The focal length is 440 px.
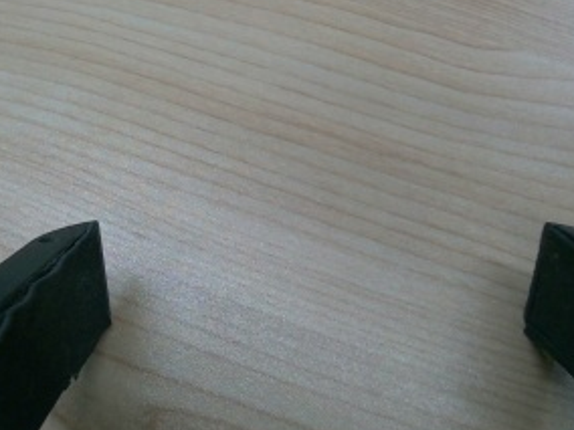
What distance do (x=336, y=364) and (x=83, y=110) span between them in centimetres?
9.4

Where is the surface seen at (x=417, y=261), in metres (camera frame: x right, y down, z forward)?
(0.030, 0.011, 0.103)

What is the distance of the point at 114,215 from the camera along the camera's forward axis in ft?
0.346

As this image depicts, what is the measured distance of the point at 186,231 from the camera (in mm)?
104

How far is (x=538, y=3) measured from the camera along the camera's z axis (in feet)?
0.464

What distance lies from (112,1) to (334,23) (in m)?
0.072

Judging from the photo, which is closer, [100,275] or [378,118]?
[100,275]

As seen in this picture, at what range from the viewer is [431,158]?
11.5cm

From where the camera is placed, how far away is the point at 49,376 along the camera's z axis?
2.61 inches

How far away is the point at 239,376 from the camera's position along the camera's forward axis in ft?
0.297

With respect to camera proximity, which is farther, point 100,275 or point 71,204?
point 71,204

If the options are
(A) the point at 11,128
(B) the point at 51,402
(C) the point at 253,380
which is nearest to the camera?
(B) the point at 51,402

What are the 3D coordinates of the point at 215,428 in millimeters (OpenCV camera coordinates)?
(-14, 42, 86)

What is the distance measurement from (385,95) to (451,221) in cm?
4.0

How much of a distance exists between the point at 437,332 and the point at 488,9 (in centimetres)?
10.6

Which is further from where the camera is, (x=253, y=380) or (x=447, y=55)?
(x=447, y=55)

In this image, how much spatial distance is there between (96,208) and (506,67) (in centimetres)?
12.1

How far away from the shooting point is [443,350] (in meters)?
0.094

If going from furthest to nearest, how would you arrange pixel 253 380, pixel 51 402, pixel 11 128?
pixel 11 128 → pixel 253 380 → pixel 51 402

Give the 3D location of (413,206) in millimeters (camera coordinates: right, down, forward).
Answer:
(31, -2, 108)

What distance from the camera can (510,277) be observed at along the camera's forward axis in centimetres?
10.1

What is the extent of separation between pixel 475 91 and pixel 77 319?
11.5 cm

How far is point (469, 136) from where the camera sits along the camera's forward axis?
0.118 metres
